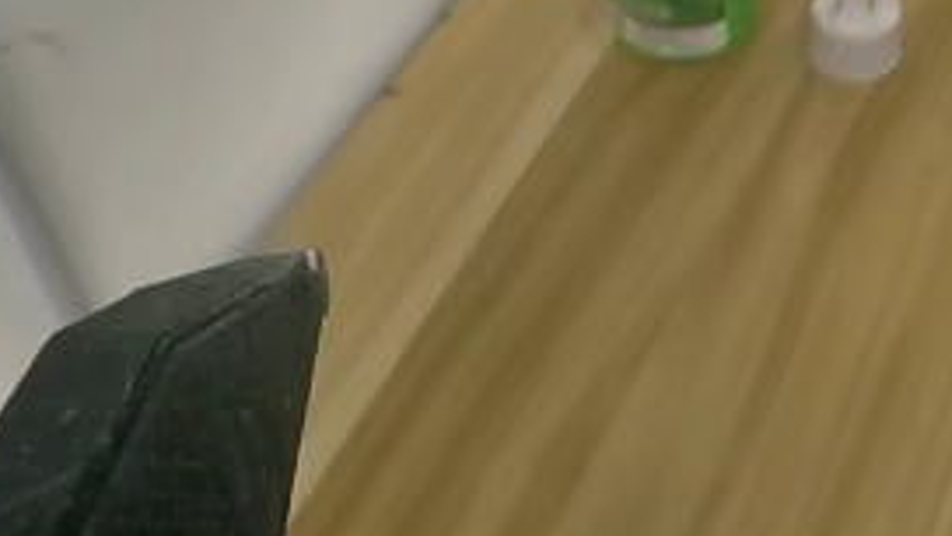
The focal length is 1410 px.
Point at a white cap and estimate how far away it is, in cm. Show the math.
Position in the image: (852, 8)
Opposite edges: (810, 7), (901, 7)
Size in pixels = 901 − 810 = 91 px
Actual size ≈ 2.7 cm
Distance = focal length × actual size ÷ size in pixels = 1410 × 2.7 ÷ 91 = 41.8 cm
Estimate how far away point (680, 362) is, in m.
0.35
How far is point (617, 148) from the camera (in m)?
0.41
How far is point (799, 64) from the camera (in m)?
0.42
